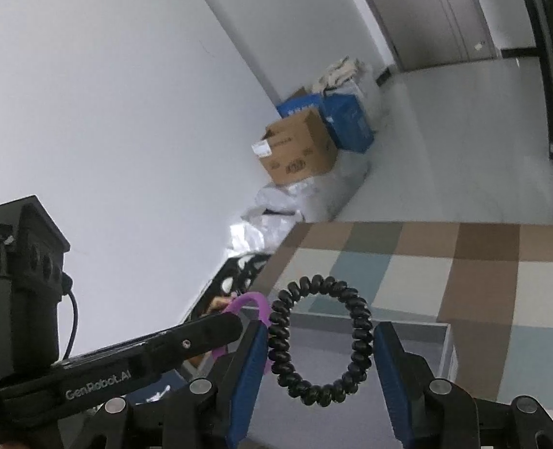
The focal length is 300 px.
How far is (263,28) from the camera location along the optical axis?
1.267 m

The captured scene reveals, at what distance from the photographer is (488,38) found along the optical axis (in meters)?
1.415

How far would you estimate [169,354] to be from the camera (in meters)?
0.131

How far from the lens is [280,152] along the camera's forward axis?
1.130 meters

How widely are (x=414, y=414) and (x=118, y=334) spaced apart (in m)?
1.055

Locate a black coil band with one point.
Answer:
(320, 341)

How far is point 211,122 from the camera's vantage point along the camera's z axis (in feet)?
3.623

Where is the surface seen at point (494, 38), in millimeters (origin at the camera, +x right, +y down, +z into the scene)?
(1440, -1390, 1387)

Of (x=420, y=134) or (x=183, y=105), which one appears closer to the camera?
(x=183, y=105)

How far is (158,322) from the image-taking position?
3.216 feet

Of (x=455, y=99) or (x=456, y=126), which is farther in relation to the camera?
(x=455, y=99)

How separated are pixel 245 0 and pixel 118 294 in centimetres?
139.9

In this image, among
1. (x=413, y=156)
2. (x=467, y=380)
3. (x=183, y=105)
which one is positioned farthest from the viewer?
(x=413, y=156)

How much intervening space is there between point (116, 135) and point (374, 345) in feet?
3.361

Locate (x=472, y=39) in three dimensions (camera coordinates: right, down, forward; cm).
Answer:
(131.7, -139.6, 150.3)

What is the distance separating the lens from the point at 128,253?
3.014ft

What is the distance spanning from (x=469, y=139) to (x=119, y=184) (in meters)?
1.317

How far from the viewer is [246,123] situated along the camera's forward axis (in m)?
1.210
